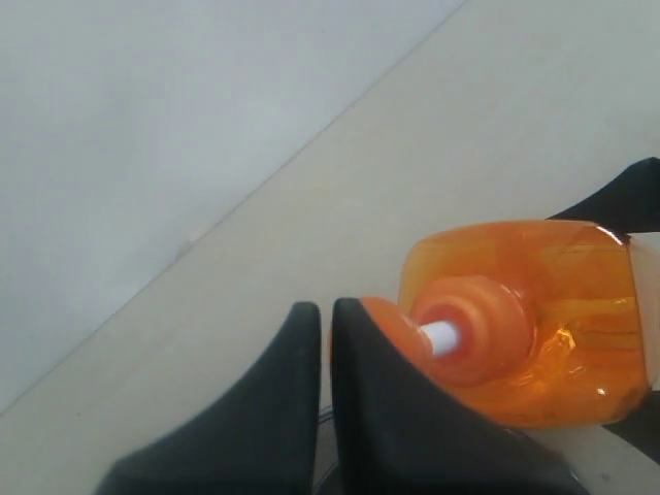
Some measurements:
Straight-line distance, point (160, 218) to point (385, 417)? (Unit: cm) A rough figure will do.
39 cm.
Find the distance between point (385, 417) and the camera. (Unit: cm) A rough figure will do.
7 cm.
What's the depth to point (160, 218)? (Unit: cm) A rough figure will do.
42 cm.
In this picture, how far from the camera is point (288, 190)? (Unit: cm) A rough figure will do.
45 cm.
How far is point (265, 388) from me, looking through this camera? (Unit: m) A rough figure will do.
0.08 m.
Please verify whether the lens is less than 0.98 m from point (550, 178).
Yes.
